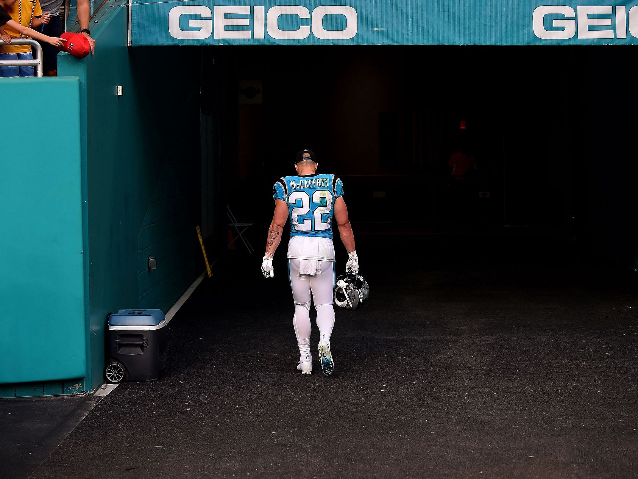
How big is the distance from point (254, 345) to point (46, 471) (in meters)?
3.26

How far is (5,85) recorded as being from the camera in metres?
5.84

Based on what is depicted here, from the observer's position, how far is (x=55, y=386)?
6104mm

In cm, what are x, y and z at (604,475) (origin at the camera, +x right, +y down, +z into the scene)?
(159, 132, 442)

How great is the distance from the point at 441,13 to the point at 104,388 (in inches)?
175

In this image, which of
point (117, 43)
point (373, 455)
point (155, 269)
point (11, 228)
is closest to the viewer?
point (373, 455)

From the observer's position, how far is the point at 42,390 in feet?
20.0

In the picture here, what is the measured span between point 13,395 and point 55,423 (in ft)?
2.52

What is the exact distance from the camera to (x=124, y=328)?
6416mm

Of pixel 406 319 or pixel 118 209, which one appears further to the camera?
pixel 406 319

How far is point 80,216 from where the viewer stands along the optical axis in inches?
235

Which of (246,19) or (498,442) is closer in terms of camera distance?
(498,442)

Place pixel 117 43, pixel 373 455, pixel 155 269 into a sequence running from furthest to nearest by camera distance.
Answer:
1. pixel 155 269
2. pixel 117 43
3. pixel 373 455

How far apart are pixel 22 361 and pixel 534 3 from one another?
17.7 ft

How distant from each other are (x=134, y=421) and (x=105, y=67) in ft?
9.60

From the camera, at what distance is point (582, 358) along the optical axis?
279 inches

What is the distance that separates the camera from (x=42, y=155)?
591 centimetres

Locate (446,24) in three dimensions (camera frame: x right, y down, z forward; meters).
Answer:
(1.19, -1.99, 7.39)

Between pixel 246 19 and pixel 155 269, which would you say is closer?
pixel 246 19

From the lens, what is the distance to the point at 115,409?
5.78 m

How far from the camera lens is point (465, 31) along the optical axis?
7.39 m

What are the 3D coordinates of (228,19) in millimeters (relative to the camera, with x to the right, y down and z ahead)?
(-826, -2004, 7313)

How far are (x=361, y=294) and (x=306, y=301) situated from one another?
482 millimetres
